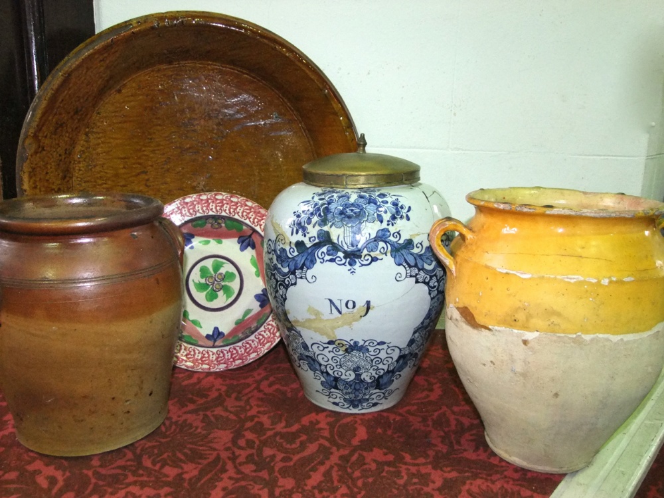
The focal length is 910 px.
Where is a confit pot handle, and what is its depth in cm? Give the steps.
Location: (438, 242)
Edges: (445, 266), (450, 217)
Size in the image = √((450 − 445)² + (266 − 217)²) = 49 px
Real size ≈ 5.6 cm
Distance = focal length × real size ÷ size in the image = 910 × 5.6 ÷ 49 = 104.0 cm
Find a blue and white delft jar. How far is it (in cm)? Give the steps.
Location: (354, 277)
Edges: (352, 412), (362, 135)
Size in the image = √((362 − 352)² + (412 − 135)²) = 277 px
Real size ≈ 32.8 cm
Distance = focal length × real size ÷ size in the image = 910 × 32.8 ÷ 277 = 107.8 cm
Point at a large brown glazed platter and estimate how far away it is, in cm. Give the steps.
Location: (181, 112)
Edges: (24, 125), (340, 99)
Size in the image = √((340 − 24)² + (125 − 99)²) = 317 px
Real size ≈ 45.4 cm
Distance = focal length × real size ÷ size in the image = 910 × 45.4 ÷ 317 = 130.3 cm
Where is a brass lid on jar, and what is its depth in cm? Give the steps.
Location: (360, 169)
Edges: (303, 169), (419, 169)
Size in the image = 419 − 303 = 116 px
Real size ≈ 13.8 cm
Distance = focal length × real size ÷ size in the image = 910 × 13.8 ÷ 116 = 108.3 cm
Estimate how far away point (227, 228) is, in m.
1.28
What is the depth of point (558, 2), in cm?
132.4
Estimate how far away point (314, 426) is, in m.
1.13
